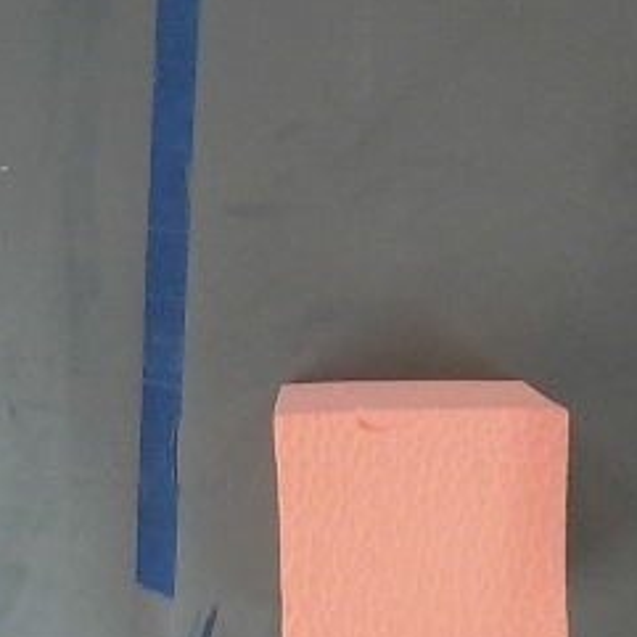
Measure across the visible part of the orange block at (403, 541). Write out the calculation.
Actual size ≈ 5.7 cm
Edge pixels: (281, 541), (564, 541)
Size in pixels = 564 - 281 = 283 px
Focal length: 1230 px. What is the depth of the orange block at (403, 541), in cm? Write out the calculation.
Depth = focal length × actual size / size in pixels = 1230 × 5.7 / 283 = 24.8 cm
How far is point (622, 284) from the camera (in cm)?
29.7
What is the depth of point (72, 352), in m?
0.30
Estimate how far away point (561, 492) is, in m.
0.24
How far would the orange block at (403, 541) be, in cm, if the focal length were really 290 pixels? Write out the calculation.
Depth = focal length × actual size / size in pixels = 290 × 5.7 / 283 = 5.8 cm
